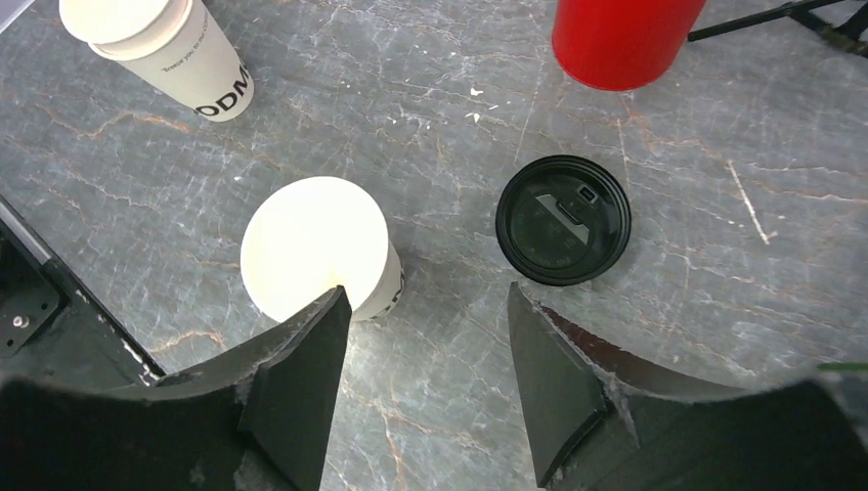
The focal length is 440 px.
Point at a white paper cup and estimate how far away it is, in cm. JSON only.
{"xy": [317, 246], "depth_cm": 26.5}
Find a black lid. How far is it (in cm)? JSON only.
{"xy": [562, 219], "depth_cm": 32.1}
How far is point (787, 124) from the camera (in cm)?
34.0
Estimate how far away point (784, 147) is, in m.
0.336
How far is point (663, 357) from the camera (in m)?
0.311
